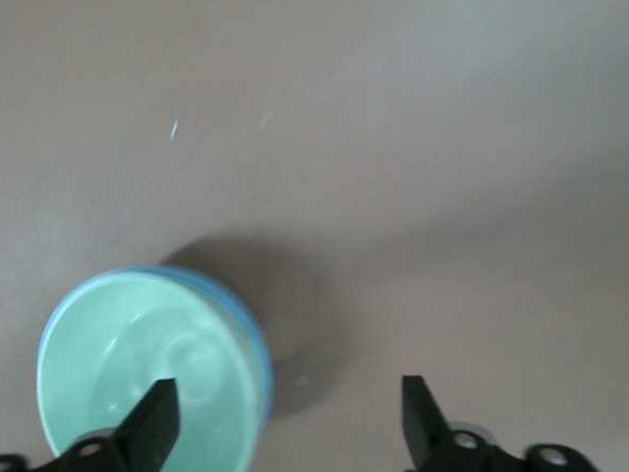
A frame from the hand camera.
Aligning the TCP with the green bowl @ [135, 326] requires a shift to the left.
